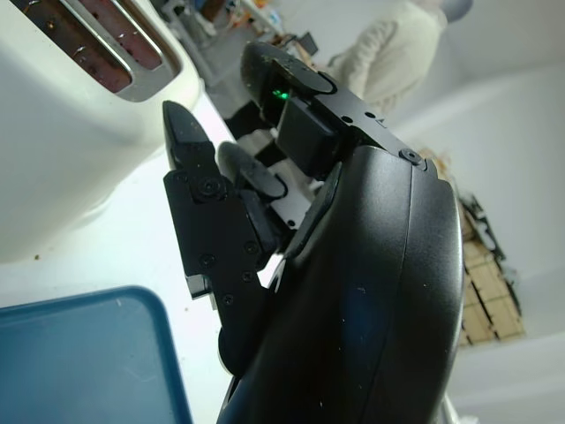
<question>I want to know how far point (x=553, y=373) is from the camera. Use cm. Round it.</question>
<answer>approx. 228 cm</answer>
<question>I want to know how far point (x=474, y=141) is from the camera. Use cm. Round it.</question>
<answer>approx. 280 cm</answer>
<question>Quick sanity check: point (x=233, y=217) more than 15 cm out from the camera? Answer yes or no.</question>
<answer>no</answer>
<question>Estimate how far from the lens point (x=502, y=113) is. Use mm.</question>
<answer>approx. 2700 mm</answer>
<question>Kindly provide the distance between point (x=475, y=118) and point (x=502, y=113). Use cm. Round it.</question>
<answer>approx. 24 cm</answer>
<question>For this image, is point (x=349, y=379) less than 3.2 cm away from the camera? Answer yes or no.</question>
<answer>no</answer>
